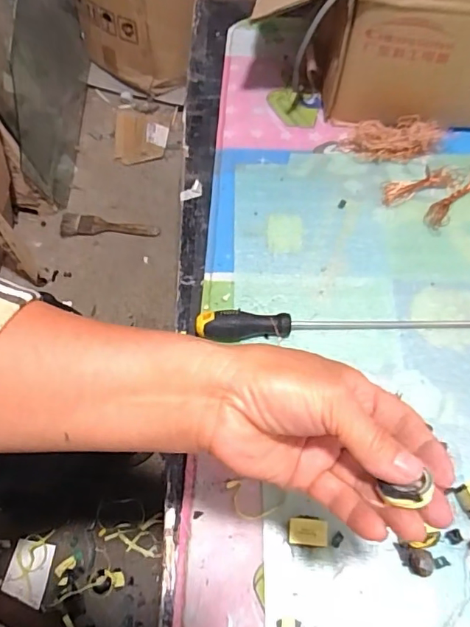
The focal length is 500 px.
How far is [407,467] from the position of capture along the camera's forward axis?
24.6cm

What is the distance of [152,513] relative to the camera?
2.293ft

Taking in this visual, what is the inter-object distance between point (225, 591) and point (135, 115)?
3.365 feet

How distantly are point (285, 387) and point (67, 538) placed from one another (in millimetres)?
581

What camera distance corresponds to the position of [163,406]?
258mm

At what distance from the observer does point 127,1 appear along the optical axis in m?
1.03

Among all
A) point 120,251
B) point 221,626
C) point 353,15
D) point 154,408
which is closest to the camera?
point 154,408

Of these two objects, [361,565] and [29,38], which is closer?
[361,565]

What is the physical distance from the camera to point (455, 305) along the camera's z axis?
53.2 cm

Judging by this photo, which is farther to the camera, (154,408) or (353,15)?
(353,15)

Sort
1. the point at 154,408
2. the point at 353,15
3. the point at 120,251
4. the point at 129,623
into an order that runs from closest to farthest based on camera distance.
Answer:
1. the point at 154,408
2. the point at 353,15
3. the point at 129,623
4. the point at 120,251

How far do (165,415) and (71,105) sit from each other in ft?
3.50

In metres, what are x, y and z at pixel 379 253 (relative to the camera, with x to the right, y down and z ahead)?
(0.167, -0.069, 0.572)

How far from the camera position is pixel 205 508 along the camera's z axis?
428mm

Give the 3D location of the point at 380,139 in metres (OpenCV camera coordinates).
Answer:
(0.185, -0.221, 0.632)

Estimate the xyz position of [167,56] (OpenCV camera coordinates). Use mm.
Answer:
(-151, -577, 1114)

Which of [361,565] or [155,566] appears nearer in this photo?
[361,565]

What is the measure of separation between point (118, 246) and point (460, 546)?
751 millimetres

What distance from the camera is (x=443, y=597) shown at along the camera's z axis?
0.39 meters

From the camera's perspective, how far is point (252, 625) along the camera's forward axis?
0.38 metres

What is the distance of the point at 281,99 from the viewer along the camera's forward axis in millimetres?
713

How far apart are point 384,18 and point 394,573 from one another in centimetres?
55.7

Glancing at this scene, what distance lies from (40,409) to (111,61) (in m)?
1.12
